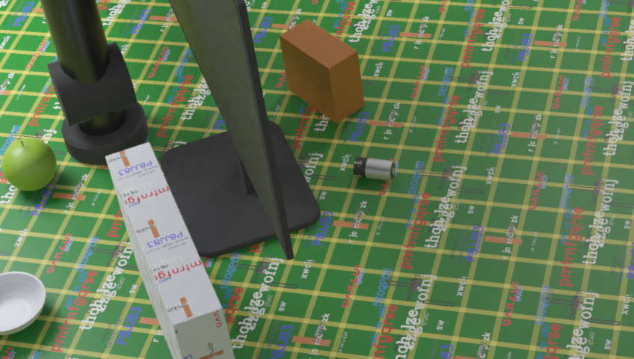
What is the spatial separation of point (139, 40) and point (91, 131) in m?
0.256

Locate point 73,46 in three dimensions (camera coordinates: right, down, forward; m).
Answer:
(-0.313, -0.171, 1.950)

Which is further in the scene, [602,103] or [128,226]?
[602,103]

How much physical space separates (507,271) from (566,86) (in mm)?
352

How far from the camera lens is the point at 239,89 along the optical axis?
5.361ft

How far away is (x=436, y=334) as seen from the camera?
69.81 inches

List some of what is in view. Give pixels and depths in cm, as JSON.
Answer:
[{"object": "monitor", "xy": [214, 159], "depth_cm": 203.0}, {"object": "box", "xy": [168, 259], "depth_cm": 163.3}]

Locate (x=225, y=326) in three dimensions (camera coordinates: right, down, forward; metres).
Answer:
(-0.096, 0.154, 1.590)

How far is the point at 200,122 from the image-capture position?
6.911 feet

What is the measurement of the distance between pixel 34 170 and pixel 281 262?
36.7 cm

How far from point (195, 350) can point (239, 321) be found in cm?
23.2

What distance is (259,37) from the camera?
2232 mm

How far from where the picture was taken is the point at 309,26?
2075mm

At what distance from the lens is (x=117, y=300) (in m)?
1.877

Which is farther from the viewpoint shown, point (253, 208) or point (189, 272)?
point (253, 208)

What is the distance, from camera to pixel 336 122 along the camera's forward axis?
2.068 m

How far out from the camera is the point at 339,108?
2055mm
